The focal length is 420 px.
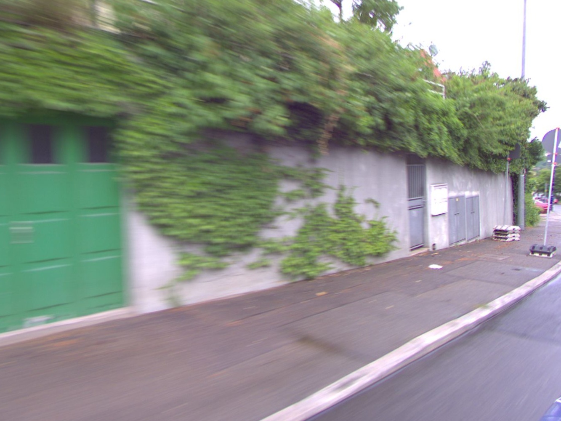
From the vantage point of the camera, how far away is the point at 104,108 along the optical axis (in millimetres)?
4157

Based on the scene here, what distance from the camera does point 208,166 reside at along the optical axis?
527 cm

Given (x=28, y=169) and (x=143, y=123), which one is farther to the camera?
(x=143, y=123)

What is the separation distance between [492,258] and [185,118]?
7609 millimetres

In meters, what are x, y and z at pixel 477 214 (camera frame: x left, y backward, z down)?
(-5.76, -13.12, 0.11)

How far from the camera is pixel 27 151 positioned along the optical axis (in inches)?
159

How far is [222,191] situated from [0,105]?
268 cm

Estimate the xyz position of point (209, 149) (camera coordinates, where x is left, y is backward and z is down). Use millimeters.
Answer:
(926, -5336, -765)

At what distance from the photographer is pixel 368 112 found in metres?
6.30

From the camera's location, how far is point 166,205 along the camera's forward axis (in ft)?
15.6

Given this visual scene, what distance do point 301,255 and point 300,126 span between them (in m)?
1.94

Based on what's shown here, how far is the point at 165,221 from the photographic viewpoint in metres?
4.80

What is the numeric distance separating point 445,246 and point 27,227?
9746 mm

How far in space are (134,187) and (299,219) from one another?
288 cm

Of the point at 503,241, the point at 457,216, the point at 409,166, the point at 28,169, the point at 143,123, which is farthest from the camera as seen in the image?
the point at 503,241

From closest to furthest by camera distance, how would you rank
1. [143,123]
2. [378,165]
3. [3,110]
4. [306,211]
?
[3,110], [143,123], [306,211], [378,165]

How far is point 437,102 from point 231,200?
20.3 feet

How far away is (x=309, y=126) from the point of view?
6454 mm

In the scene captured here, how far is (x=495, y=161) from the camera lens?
13.1 m

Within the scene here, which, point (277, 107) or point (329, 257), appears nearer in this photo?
point (277, 107)

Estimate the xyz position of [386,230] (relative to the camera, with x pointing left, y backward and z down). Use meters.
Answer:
(-2.10, -8.66, 0.38)

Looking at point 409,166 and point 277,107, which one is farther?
point 409,166

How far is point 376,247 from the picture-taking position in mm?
8216
